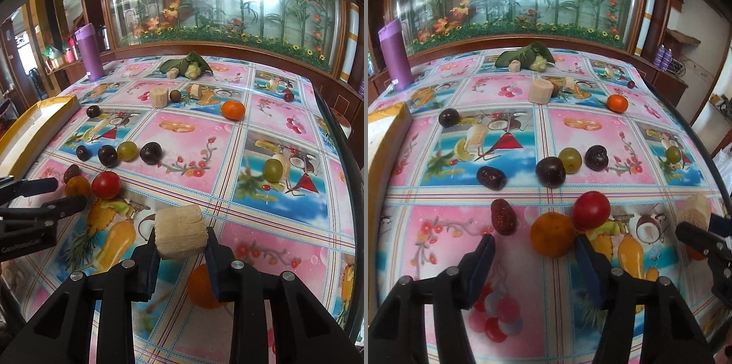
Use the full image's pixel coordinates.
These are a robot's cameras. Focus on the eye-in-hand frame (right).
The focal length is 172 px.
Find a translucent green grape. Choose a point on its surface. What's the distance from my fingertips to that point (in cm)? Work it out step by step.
Where the fingertips would meet: at (533, 237), depth ≈ 13.1 cm
Translucent green grape: at (570, 160), depth ≈ 15.2 cm
Ahead = object depth − fingertip depth = 15.2 − 13.1 = 2.1 cm
Right of the fingertips ≈ 3.4 cm
Down from the fingertips ≈ -6.4 cm
Distance = √(ahead² + right² + down²) = √(2.1² + 3.4² + (-6.4)²) = 7.5 cm
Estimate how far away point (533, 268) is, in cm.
11.9
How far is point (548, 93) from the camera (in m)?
0.21
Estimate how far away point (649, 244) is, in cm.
13.0
